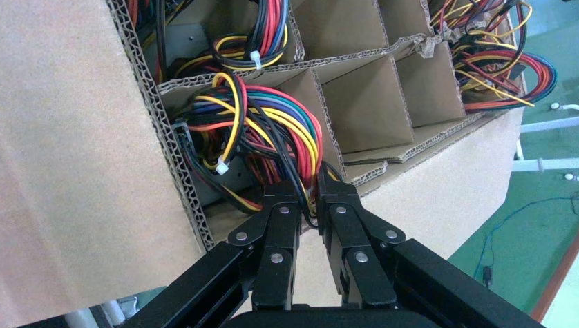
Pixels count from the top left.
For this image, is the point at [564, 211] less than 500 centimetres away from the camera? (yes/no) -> Yes
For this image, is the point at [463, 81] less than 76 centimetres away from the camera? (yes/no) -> Yes
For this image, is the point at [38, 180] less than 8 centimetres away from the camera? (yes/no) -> No
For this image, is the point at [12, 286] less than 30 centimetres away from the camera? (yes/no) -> Yes
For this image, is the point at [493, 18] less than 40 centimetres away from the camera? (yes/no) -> Yes
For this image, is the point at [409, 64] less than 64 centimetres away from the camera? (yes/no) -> Yes
